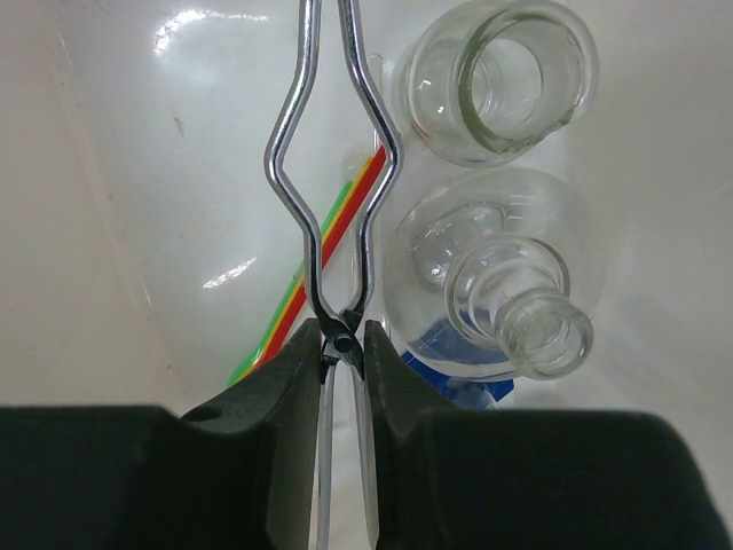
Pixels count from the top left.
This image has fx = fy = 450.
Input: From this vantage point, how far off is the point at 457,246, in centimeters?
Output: The depth is 20.0 centimeters.
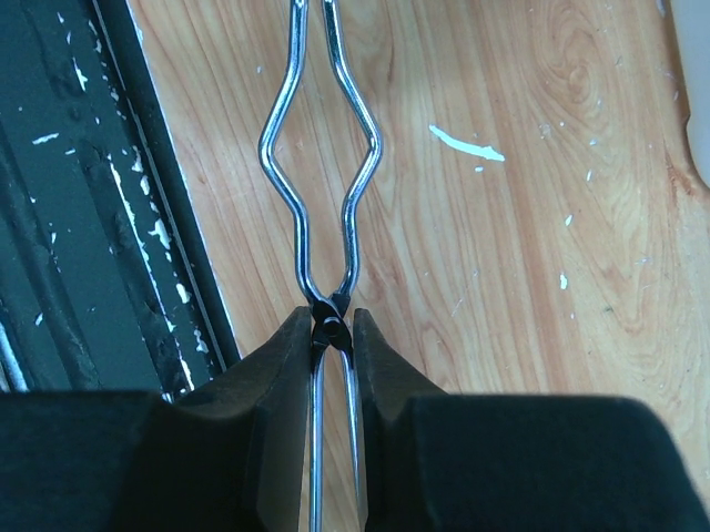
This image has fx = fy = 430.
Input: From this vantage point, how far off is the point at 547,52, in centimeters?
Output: The depth is 17.7 centimeters.
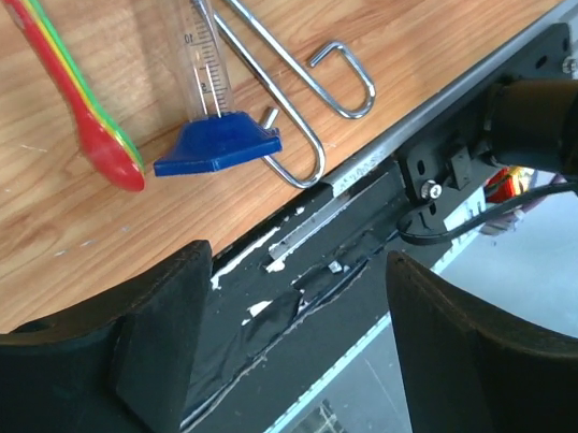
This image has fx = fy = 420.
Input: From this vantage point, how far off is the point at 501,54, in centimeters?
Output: The depth is 30.2 centimeters.
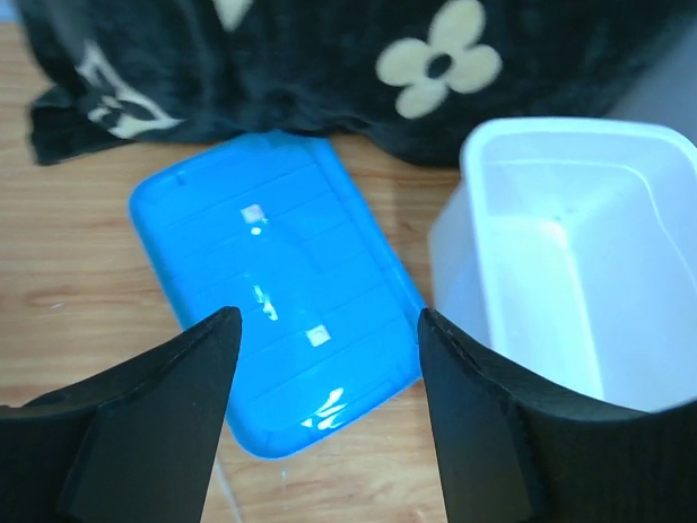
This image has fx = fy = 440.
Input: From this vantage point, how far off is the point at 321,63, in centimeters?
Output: The depth is 36.4 centimeters.
